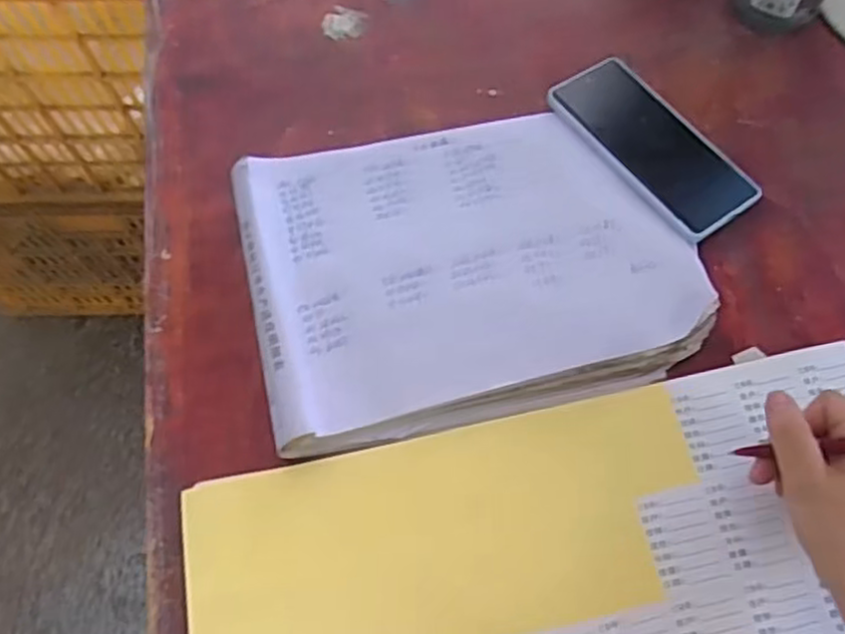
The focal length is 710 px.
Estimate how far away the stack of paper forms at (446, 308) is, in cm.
49.9
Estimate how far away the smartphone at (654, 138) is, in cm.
54.1
